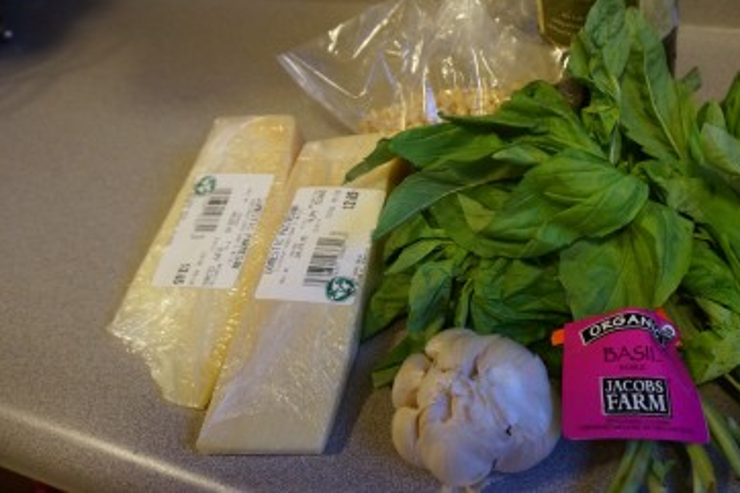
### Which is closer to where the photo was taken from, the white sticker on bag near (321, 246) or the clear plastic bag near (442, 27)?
the white sticker on bag

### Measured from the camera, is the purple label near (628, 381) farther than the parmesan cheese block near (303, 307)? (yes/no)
no

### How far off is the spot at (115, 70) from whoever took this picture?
610 millimetres

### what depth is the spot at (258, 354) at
394 millimetres

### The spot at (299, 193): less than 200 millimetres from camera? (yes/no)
no

